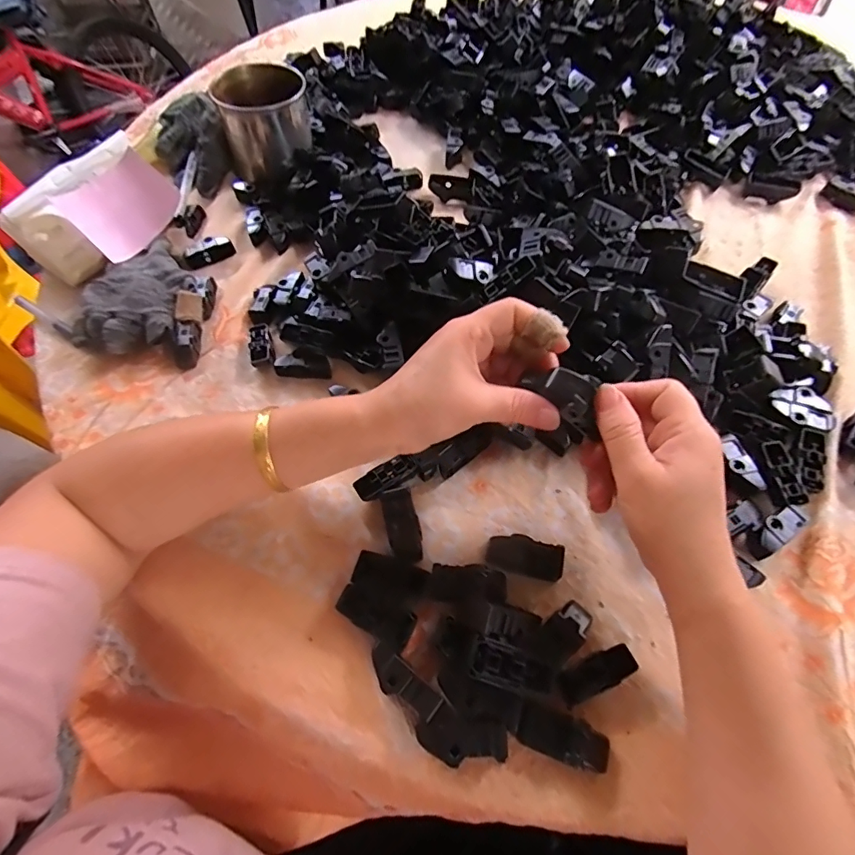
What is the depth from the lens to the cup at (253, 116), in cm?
50.5
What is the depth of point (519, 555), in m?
0.305
